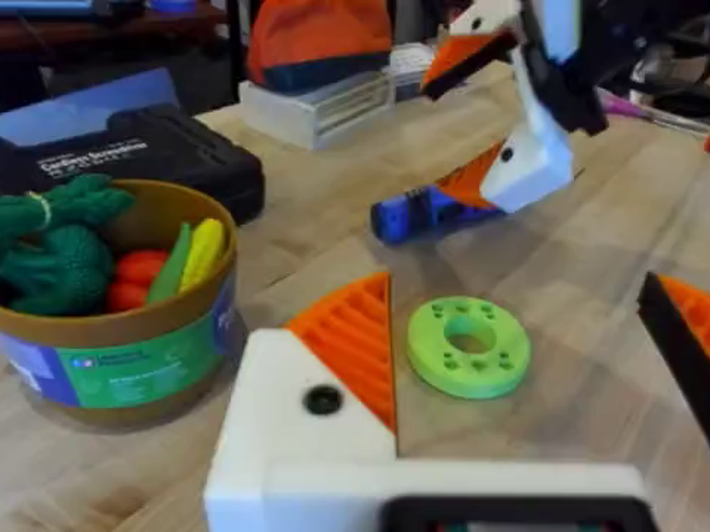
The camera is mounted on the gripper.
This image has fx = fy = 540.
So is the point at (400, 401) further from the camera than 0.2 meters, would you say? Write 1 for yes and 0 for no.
1
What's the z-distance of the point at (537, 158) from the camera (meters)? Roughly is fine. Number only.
0.33
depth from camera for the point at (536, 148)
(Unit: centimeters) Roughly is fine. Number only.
34
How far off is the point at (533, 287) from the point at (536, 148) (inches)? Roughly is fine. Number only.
6
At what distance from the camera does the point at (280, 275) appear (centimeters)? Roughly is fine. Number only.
45
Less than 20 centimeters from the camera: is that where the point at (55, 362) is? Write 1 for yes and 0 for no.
0
